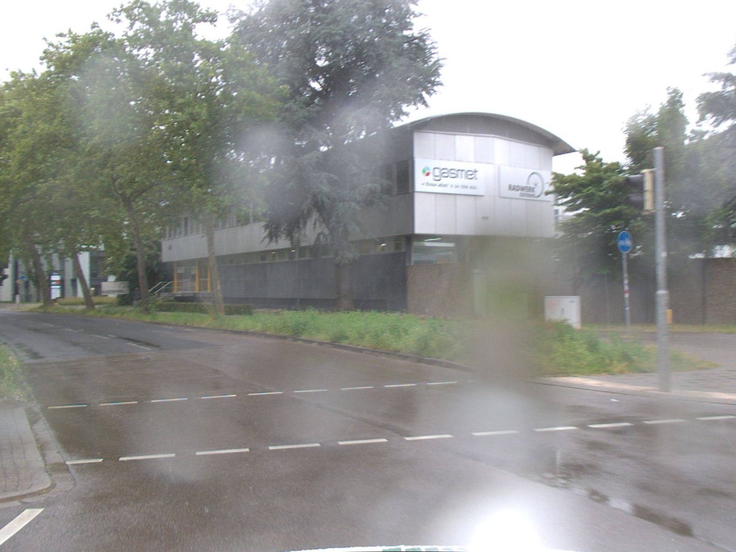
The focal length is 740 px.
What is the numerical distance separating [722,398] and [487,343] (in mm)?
4994

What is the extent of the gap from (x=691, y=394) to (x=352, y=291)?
2696cm

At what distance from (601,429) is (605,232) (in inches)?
713

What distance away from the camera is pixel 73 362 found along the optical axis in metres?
6.58

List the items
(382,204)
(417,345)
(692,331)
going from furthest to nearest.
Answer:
(382,204)
(692,331)
(417,345)

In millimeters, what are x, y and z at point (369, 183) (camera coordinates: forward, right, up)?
(33637, 79, 3994)

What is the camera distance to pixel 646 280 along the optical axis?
92.3ft

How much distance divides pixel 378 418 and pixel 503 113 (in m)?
30.3

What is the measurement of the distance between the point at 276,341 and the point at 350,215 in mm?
12731

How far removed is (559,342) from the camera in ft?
45.2

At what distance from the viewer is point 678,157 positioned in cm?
2391

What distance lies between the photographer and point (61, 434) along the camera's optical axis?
6.53 meters

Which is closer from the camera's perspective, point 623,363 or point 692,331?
point 623,363

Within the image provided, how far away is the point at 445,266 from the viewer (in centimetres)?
3398

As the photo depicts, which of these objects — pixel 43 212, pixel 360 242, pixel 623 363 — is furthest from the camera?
pixel 360 242

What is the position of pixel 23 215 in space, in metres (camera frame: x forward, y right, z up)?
(6.49, -2.94, 0.50)

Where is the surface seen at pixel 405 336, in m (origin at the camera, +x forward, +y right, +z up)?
(16.13, 0.81, -1.26)

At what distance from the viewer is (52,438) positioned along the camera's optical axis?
619 cm

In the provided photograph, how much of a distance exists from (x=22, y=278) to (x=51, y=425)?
47.7 inches

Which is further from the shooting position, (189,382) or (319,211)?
(319,211)

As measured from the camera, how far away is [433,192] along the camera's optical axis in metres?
35.4

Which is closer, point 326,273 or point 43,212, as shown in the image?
point 43,212

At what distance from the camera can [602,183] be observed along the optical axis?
25.7m
